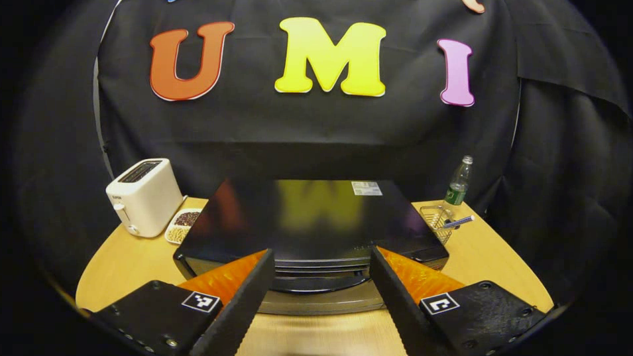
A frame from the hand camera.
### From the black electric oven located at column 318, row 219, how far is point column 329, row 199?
The distance from the black electric oven located at column 318, row 219 to point column 329, row 199 is 4.7 cm.

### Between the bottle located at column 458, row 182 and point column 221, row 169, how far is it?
Measured in 3D, the distance from point column 221, row 169 to the bottle located at column 458, row 182 is 67.6 cm.

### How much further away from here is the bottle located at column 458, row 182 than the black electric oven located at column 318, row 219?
The depth gap between the black electric oven located at column 318, row 219 and the farther bottle located at column 458, row 182 is 20.9 cm.

